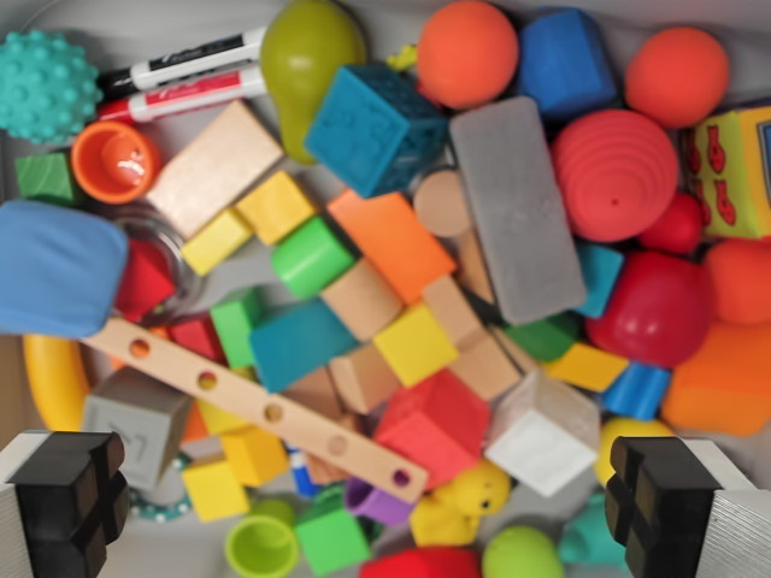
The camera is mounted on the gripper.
Q: If the orange block near (721,388) and the plain wooden block near (234,149) were accidentally swapped, on which side of the orange block near (721,388) would the plain wooden block near (234,149) then be, right or left?
A: right
Q: Pulling the orange block near (721,388) to centre it in the picture: is the leading edge its right or left side?
A: left
Q: Sorting detections by x ascending, would the plain wooden block near (234,149) come before or after an object sitting exactly at the image centre?
A: before
